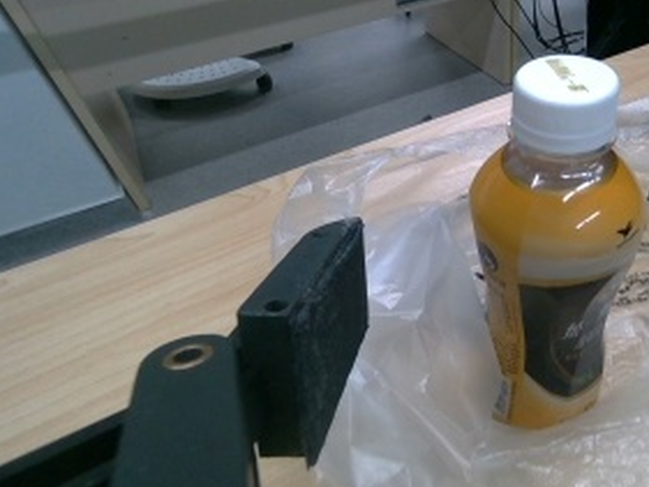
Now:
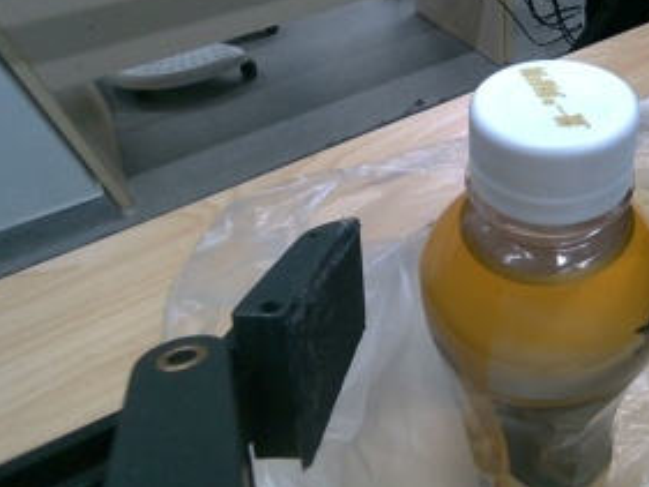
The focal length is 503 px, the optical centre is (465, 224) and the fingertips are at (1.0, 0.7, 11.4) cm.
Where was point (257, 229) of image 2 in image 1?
[325, 192]
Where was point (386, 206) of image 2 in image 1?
[422, 183]
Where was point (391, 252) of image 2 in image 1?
[433, 211]
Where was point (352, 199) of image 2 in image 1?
[396, 175]
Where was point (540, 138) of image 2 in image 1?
[558, 97]
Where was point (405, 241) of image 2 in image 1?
[443, 204]
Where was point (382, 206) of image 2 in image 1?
[418, 183]
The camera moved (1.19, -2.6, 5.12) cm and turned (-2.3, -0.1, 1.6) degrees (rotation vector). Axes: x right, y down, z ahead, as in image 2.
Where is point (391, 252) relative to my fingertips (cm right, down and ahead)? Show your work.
Match in image 1: (433, 211)
Lens distortion: small
Without the rotation = (433, 211) rotated by (2.3, 0.1, -1.6) degrees = (433, 192)
Parallax in y = 192 - 252 = -60 px
Pixels from centre = 192 - 224 = -32 px
Depth = (focal length · move down - pixels from centre · move ahead) / parallax = (503 · (-2.6) - (-32) · 5.12) / (-60) = (-1307.8 - (-163.84)) / (-60) = -1143.96 / (-60) = 19.1 cm
Right of the camera = (x - centre x) · depth / focal length = (391 - 465) · 19.1 / 503 = -2.8 cm
Down from the camera = (y - centre y) · depth / focal length = (252 - 224) · 19.1 / 503 = 1.1 cm
Offset = (right, down, depth) - fingertips = (-2.8, 1.1, 19.1) - (1.0, 0.7, 11.4) = (-3.8, 0.4, 7.7) cm
Between the fingers? no
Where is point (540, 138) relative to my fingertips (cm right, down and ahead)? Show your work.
Match in image 1: (558, 97)
Lens distortion: small
Without the rotation = (558, 97) rotated by (2.3, 0.1, -1.6) degrees = (556, 73)
Parallax in y = 73 - 138 = -65 px
Pixels from centre = 73 - 224 = -151 px
Depth = (focal length · move down - pixels from centre · move ahead) / parallax = (503 · (-2.6) - (-151) · 5.12) / (-65) = (-1307.8 - (-773.12)) / (-65) = -534.68 / (-65) = 8.2 cm
Right of the camera = (x - centre x) · depth / focal length = (540 - 465) · 8.2 / 503 = 1.2 cm
Down from the camera = (y - centre y) · depth / focal length = (138 - 224) · 8.2 / 503 = -1.4 cm
Offset = (right, down, depth) - fingertips = (1.2, -1.4, 8.2) - (1.0, 0.7, 11.4) = (0.2, -2.1, -3.2) cm
Between the fingers? no
